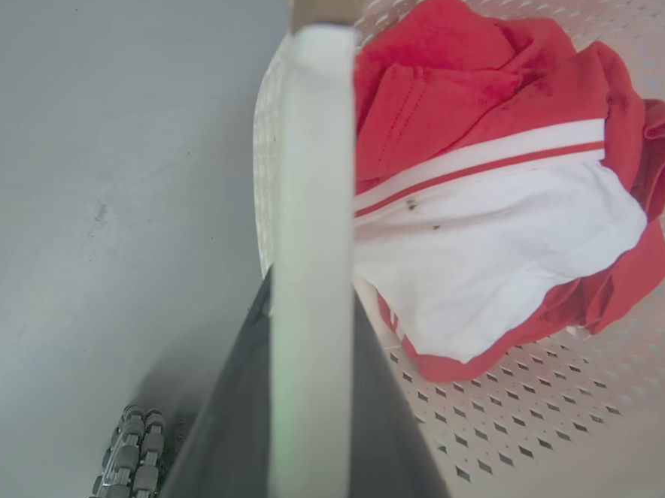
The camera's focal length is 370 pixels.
Say how much deeper pixel (93, 148) sits than pixel (483, 47). Measure in inches. A rough figure will do.
=> 8 inches
Tell me: pixel (10, 4) or pixel (464, 210), which is nearer the camera?
=> pixel (464, 210)
Pixel (249, 108) and pixel (595, 215): which is further from the camera?
=> pixel (249, 108)
Pixel (177, 45) — depth in inches? A rough figure will do.
=> 15 inches
From pixel (93, 148), how far is pixel (595, 215) in inches? A rough figure will do.
=> 17 inches
Estimate the true distance between pixel (464, 210) and pixel (483, 47). Measure in inches. A rough figure will do.
=> 3 inches
If you stretched a string from pixel (177, 45) straight to pixel (249, 108), how long would it be in inches? A rough figure will do.
=> 4 inches
